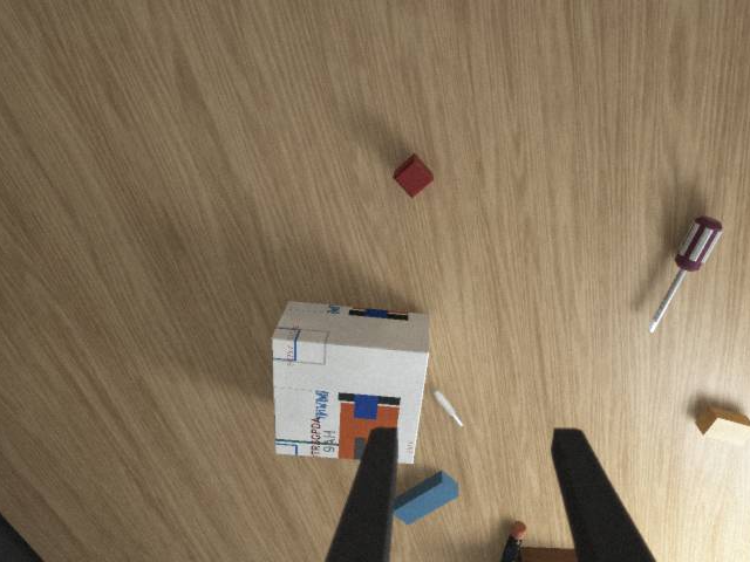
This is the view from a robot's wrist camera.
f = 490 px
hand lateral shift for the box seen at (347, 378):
0.076 m left
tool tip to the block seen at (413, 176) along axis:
0.238 m
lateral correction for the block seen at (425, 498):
Left
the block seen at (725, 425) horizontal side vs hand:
Right
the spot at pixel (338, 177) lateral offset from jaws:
0.080 m left
